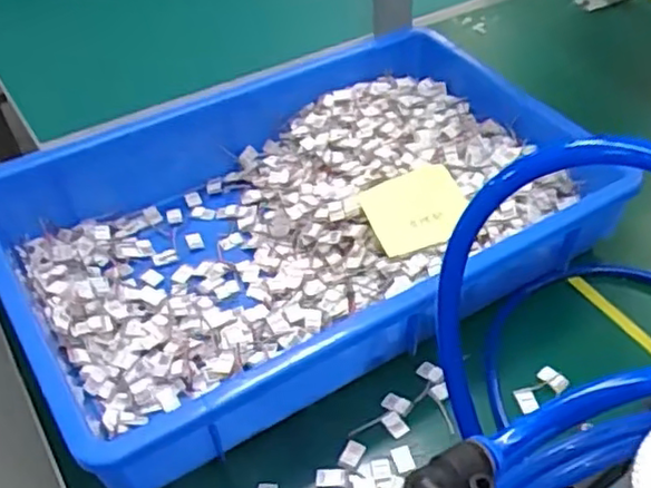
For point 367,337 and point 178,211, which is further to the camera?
point 178,211

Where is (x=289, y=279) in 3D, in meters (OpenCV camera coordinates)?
(-0.028, 0.028, 0.560)

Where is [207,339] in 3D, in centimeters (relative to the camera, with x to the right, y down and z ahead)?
(-8.5, 6.9, 52.4)

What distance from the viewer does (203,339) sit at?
52.4 cm

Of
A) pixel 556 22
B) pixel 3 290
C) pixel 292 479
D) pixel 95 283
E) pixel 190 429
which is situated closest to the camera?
pixel 190 429

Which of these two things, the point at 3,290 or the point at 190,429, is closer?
the point at 190,429

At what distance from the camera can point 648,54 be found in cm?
98.2

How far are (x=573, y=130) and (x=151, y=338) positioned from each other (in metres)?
0.395

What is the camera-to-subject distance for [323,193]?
0.598 m

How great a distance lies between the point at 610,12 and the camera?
3.015 ft

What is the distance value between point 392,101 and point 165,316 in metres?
0.283

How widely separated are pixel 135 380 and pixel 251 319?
0.091 metres

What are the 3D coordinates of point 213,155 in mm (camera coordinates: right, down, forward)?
(-100, -79, 669)

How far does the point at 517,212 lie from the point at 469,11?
443 mm

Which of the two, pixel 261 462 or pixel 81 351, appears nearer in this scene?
pixel 261 462

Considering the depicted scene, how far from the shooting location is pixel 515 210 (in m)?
0.548

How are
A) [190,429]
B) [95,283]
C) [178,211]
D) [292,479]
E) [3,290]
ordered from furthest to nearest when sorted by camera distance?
[178,211], [95,283], [3,290], [292,479], [190,429]

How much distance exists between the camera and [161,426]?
393 millimetres

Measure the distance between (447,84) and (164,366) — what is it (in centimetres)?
38.0

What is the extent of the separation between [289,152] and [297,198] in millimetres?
63

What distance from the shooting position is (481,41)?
953 mm

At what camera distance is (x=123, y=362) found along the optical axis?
513 millimetres

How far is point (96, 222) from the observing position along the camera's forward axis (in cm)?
61.6
